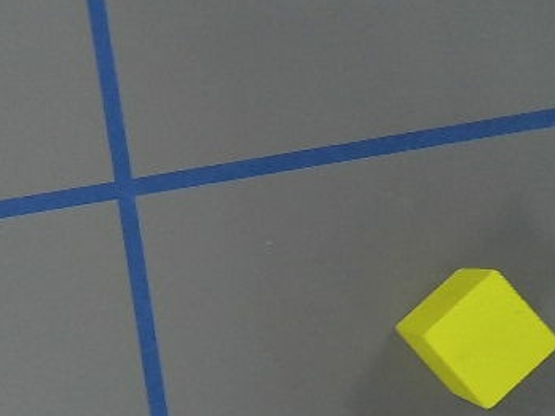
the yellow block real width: 61 mm
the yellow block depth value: 369 mm
